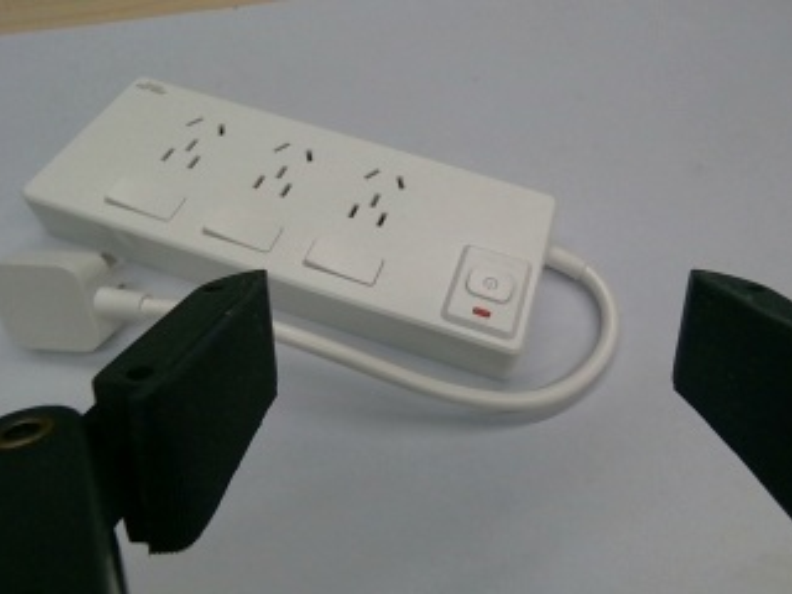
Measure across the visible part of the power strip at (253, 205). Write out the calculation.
True size ≈ 21.3 cm
Opposite edges: (66, 148), (535, 291)
Apparent size = sqrt((535 - 66)^2 + (291 - 148)^2) = 490 px
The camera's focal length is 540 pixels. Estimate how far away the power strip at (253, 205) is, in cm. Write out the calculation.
Depth = focal length * true size / apparent size = 540 * 21.3 / 490 = 23.5 cm
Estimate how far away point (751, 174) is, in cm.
30.8
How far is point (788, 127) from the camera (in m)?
0.34
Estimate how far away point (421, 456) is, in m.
0.20
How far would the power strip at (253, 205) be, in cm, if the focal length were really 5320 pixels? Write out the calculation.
Depth = focal length * true size / apparent size = 5320 * 21.3 / 490 = 231.3 cm
